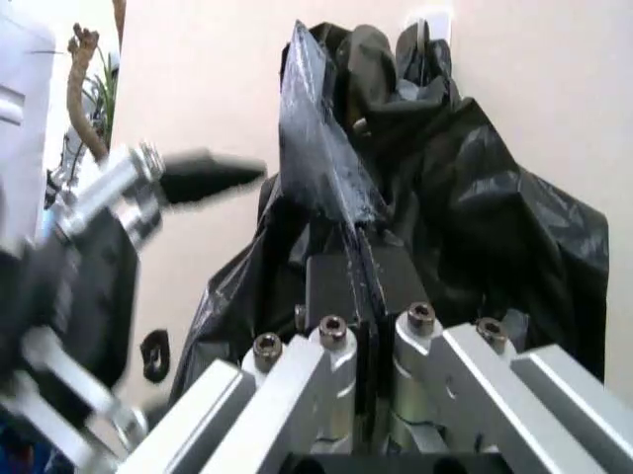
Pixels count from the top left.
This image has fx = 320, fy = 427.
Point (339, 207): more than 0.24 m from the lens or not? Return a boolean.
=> False
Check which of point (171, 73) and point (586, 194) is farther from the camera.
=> point (171, 73)
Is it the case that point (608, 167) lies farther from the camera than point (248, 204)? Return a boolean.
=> False
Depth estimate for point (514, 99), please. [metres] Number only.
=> 0.316
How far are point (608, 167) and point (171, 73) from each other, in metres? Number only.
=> 0.581
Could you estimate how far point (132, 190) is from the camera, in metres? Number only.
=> 0.188
